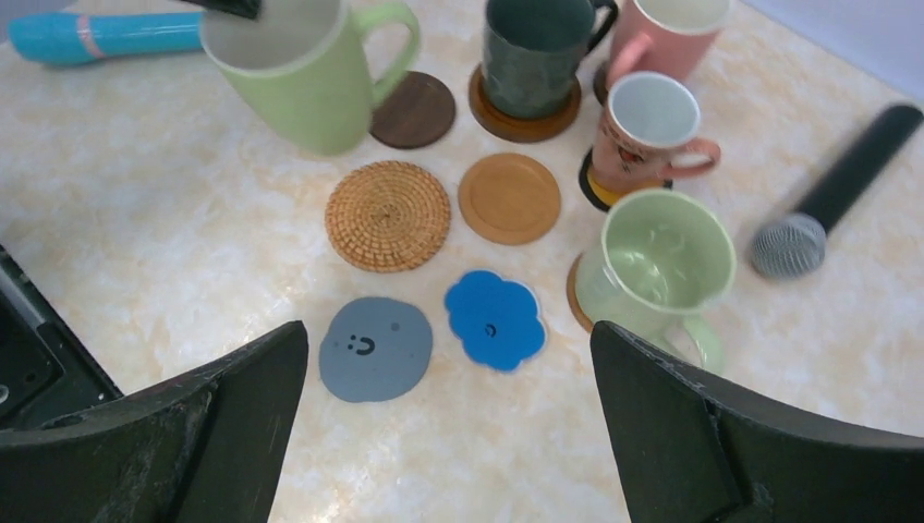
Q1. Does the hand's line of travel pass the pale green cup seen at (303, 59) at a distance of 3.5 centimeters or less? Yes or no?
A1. No.

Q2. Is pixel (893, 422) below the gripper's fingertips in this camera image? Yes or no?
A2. Yes.

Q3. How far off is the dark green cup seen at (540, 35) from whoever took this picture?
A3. 42.2 centimeters.

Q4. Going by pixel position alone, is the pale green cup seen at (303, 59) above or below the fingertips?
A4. Above.

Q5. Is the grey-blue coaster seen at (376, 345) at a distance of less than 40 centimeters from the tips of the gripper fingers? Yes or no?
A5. Yes.

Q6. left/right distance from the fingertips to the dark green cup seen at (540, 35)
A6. Right 7.6 centimeters.

